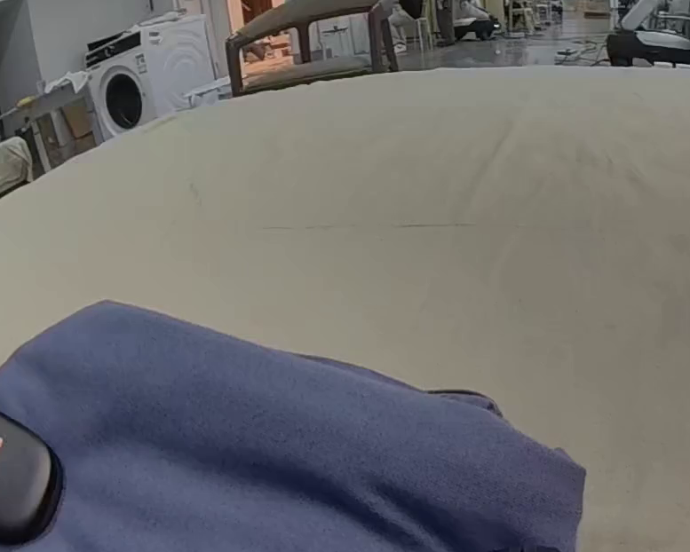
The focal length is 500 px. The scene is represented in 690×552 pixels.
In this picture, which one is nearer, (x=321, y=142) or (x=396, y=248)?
(x=396, y=248)

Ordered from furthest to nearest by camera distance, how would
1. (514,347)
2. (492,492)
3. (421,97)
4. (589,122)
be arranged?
(421,97)
(589,122)
(514,347)
(492,492)

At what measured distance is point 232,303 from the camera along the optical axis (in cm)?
28.6

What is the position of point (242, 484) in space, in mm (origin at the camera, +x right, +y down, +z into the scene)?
(-33, 59, 142)

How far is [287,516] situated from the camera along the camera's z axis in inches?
5.22

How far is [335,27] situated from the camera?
6.563m

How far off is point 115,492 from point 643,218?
11.76 inches

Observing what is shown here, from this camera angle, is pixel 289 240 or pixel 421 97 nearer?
pixel 289 240

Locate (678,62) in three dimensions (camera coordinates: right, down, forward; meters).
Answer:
(2.286, -1.689, 2.948)

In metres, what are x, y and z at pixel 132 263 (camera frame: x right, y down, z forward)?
(-0.168, -0.013, 0.385)

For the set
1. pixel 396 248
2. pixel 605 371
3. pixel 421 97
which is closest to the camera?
pixel 605 371

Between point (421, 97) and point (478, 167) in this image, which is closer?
point (478, 167)

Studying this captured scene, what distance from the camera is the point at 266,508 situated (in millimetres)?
136

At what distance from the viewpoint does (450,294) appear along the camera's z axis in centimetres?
24.0

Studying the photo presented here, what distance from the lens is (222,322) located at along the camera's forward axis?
27.0 cm

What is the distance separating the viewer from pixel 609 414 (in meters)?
0.151

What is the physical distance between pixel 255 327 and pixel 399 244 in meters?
0.097

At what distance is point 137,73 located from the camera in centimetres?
276.4

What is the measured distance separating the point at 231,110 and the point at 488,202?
0.814 m

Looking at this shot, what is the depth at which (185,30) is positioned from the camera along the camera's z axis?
9.542 ft

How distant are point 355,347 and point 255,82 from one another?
1816mm

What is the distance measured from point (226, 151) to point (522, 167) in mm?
400

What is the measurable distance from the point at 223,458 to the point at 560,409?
0.114 m
